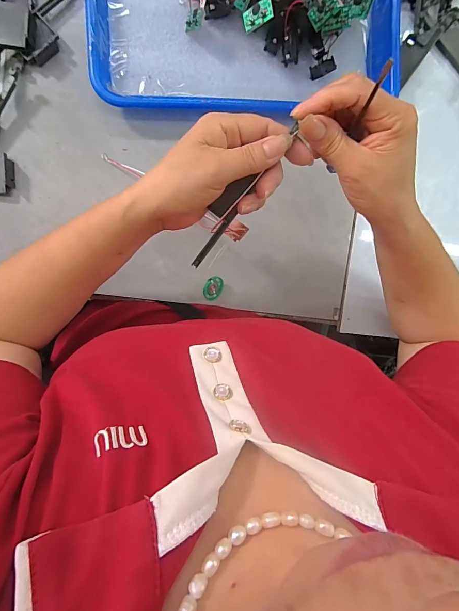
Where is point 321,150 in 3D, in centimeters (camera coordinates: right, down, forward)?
(6.6, -11.4, 24.2)

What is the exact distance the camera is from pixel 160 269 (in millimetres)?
375

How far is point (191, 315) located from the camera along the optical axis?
0.350m

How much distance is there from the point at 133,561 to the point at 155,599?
0.016m

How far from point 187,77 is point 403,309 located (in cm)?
33.4

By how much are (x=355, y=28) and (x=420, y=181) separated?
0.644 feet

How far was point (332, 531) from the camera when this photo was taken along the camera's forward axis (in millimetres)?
179

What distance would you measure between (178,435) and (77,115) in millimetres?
332

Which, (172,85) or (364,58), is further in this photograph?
(364,58)

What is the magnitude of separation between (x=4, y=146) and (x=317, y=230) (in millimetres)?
352

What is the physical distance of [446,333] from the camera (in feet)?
1.133

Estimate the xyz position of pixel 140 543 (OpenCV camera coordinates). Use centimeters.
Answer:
(-4.0, 10.3, 15.1)

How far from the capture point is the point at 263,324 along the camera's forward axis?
1.005 ft

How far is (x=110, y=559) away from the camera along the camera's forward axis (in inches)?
5.95

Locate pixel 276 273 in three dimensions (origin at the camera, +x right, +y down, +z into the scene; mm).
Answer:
(54, -40, 400)

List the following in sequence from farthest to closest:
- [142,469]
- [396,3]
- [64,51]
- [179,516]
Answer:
[396,3] → [64,51] → [142,469] → [179,516]

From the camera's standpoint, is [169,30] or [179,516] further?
[169,30]

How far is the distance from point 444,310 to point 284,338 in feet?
0.541

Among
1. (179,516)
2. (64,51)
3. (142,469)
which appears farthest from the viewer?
(64,51)

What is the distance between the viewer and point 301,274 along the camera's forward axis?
0.410 metres

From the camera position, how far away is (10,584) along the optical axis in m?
0.141

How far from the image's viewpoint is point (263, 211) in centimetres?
37.8
